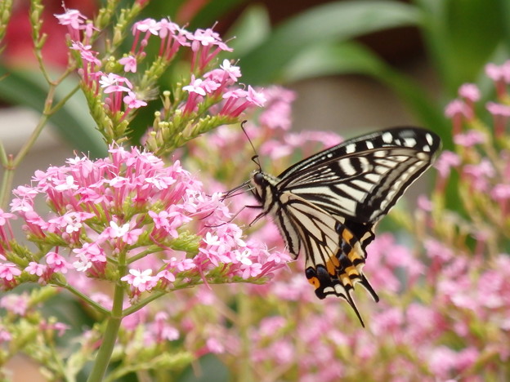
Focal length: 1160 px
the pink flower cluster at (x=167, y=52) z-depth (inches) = 13.2
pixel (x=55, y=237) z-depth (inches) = 12.2
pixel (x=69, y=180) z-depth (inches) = 11.9
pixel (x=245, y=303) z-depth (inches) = 18.4
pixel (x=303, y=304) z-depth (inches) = 18.6
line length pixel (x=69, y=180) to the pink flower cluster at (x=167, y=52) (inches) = 2.2
